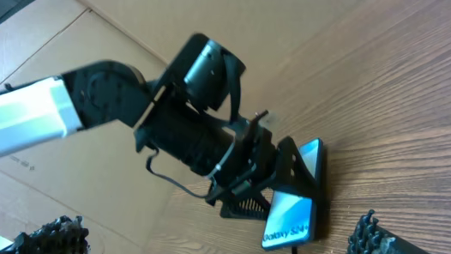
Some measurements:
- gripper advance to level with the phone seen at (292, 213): 18.6 centimeters.
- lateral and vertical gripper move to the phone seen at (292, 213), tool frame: 8.6 centimeters to the right / 15.2 centimeters down.
